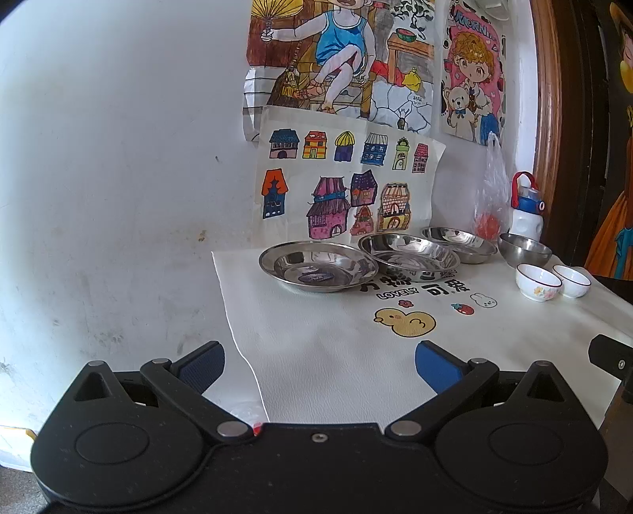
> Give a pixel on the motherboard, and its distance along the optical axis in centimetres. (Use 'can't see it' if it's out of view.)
can't see it
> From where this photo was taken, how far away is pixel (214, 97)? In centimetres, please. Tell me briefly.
I'd say 35.7 centimeters.
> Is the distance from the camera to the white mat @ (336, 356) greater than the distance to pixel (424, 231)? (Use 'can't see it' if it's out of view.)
No
